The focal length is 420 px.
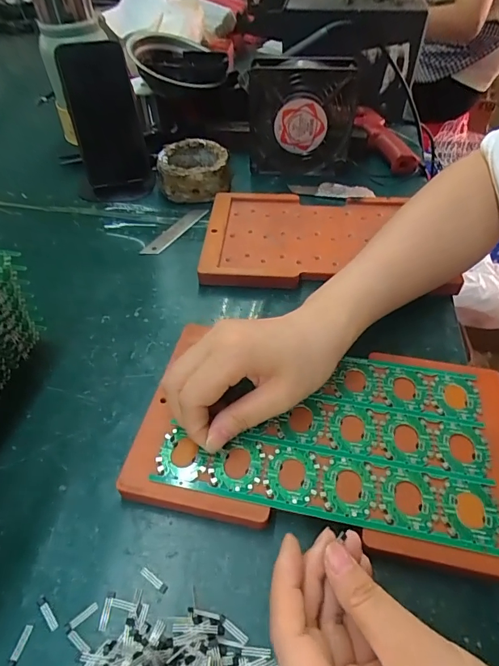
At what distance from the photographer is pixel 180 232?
1.463 ft

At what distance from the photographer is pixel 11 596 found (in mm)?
224

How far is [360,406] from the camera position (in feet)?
0.937

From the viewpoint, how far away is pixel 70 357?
1.096 ft

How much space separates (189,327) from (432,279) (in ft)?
0.641

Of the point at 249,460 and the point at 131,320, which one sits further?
the point at 131,320

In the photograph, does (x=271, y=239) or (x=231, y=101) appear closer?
(x=271, y=239)

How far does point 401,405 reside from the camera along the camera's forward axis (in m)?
0.285

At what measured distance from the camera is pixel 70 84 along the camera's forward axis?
1.459ft

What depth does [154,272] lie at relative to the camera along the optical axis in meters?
0.403

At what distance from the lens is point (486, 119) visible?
70.36 inches

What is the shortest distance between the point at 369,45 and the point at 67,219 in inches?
18.00

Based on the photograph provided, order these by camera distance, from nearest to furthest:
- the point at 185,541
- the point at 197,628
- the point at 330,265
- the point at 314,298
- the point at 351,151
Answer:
the point at 197,628
the point at 185,541
the point at 314,298
the point at 330,265
the point at 351,151

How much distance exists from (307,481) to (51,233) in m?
0.364

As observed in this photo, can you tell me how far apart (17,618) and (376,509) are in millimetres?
202

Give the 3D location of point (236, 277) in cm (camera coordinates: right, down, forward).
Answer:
(-1.2, -5.1, 38.3)

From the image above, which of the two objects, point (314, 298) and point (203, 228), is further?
point (203, 228)

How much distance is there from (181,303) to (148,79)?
0.318 metres

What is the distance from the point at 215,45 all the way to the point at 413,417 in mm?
695

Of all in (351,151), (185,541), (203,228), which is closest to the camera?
(185,541)

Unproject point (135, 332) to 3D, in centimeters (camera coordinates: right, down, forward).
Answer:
(-9.6, 0.0, 35.3)

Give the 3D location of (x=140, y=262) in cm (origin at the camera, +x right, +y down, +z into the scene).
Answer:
(-10.8, -7.0, 41.2)

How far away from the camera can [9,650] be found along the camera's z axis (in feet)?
0.686
